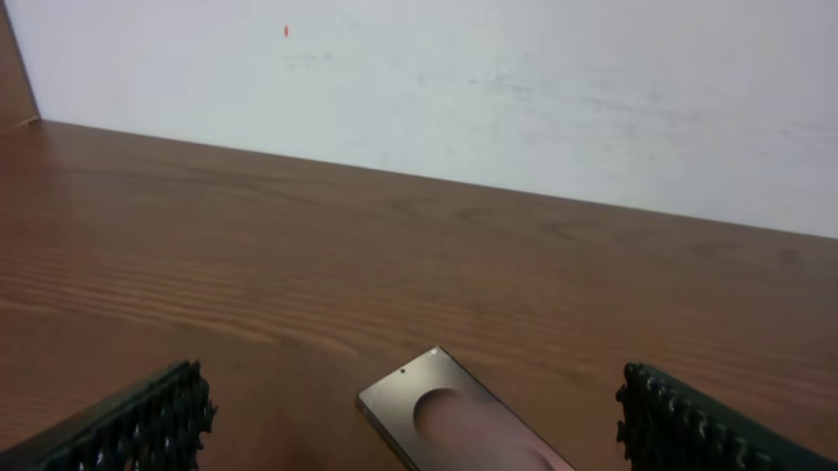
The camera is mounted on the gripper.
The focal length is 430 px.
<question>how to center the jaws on the phone? left or right, up or down, how much
Reply in plain English.</question>
<answer>The alignment correction needed for the phone in the gripper frame is 0.7 inches to the right and 6.0 inches down.</answer>
<question>What forward advance puts the fingertips level with the phone? Reply in plain English.</question>
<answer>The approach-axis offset between the TCP and the phone is 4.5 inches.</answer>
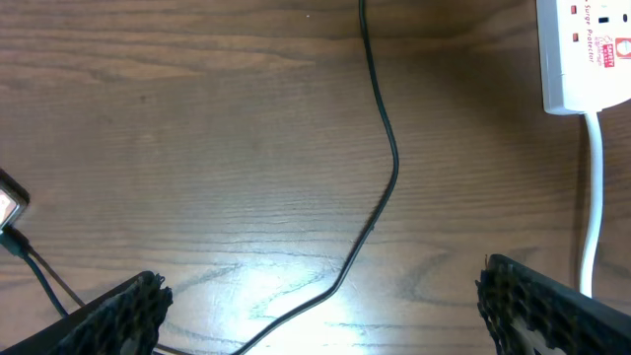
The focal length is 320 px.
<question>how to center the jaws on the white plug block? left or right, up or down, how much
Reply in plain English.</question>
<answer>The alignment correction needed for the white plug block in the gripper frame is 8.5 inches to the right and 3.0 inches up.</answer>
<question>What forward advance puts the fingertips level with the white plug block? Reply in plain English.</question>
<answer>The approach-axis offset between the TCP and the white plug block is 8.3 inches.</answer>
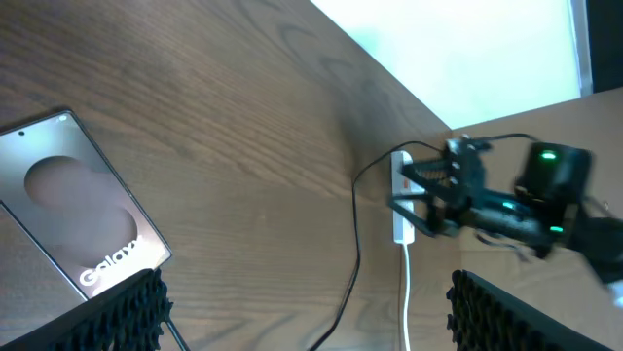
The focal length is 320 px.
<question>What forward advance puts the fingertips level with the phone? Reply in plain English.</question>
<answer>The approach-axis offset between the TCP and the phone is 6.1 inches.</answer>
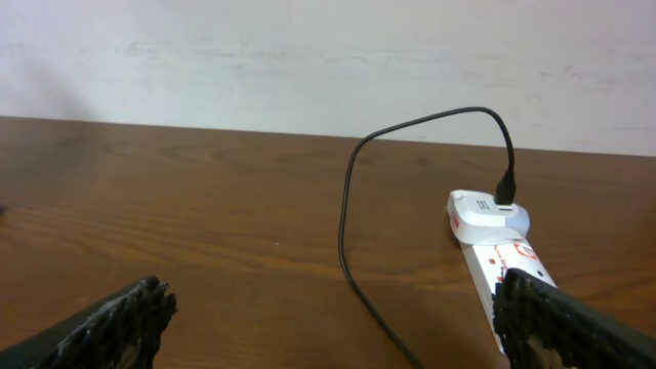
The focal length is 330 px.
<question>What forward advance puts the fingertips level with the white adapter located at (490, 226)? Reply in plain English.</question>
<answer>The approach-axis offset between the TCP and the white adapter is 8.3 inches.</answer>
